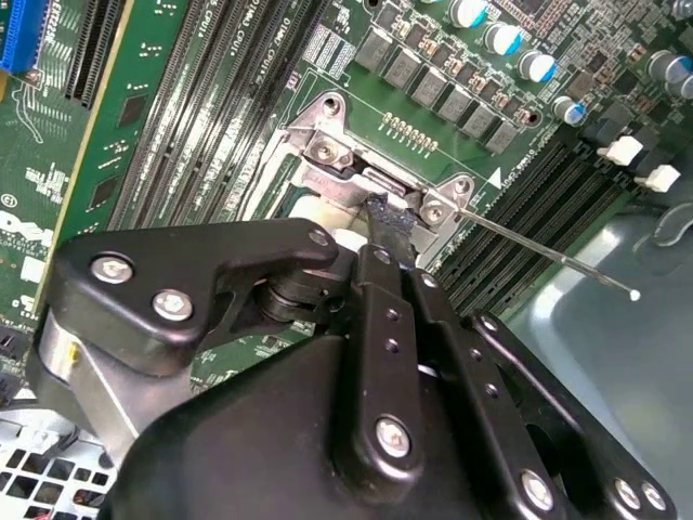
Question: Relative to the camera, is pixel (65, 163) farther off than pixel (236, 241)?
Answer: yes

Question: Give the depth of pixel (236, 25) relative to the camera. Give it in mm. Number only.
Answer: 124

Question: In this picture, how far from the camera is pixel (22, 88)? Give it in mm. Number only.
Answer: 132

Question: Is pixel (151, 140) more than 90 millimeters from where the picture was taken?
Answer: yes

Question: What's the depth of pixel (329, 199) in this frame? Give it in mm. Number only.
Answer: 152

Question: Where along the depth axis is pixel (392, 385), counting from the camera? Give it in mm. Number only.
Answer: 72

Question: Please compute the straight-line distance between pixel (236, 25) and pixel (65, 163). Give it in mm. Number only.
Answer: 76

